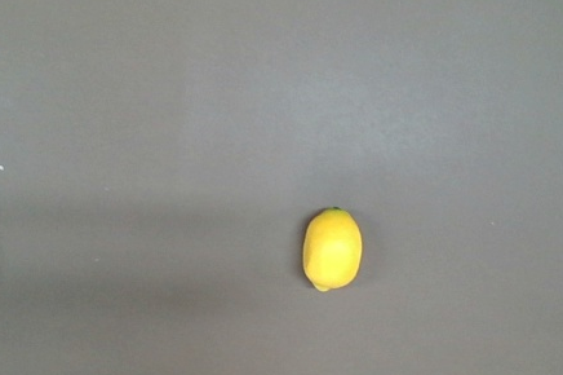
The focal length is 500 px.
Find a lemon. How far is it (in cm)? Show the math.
Location: (332, 252)
Edge pixels: (332, 207), (332, 287)
Size in pixels = 287 − 207 = 80 px
True size ≈ 8.6 cm
Distance from the camera = focal length × true size ÷ size in pixels = 500 × 8.6 ÷ 80 = 53.8 cm
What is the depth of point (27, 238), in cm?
56.6
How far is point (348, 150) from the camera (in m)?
0.559
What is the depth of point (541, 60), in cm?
54.7
